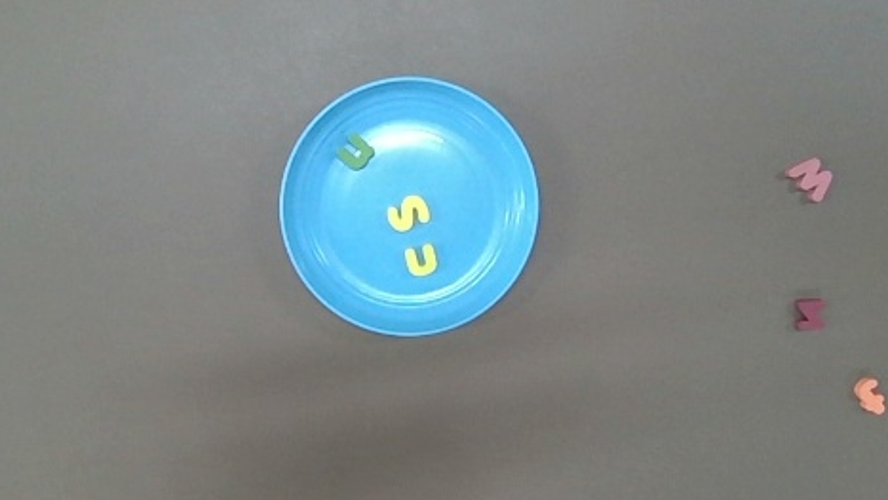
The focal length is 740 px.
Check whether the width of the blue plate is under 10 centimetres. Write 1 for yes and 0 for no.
0
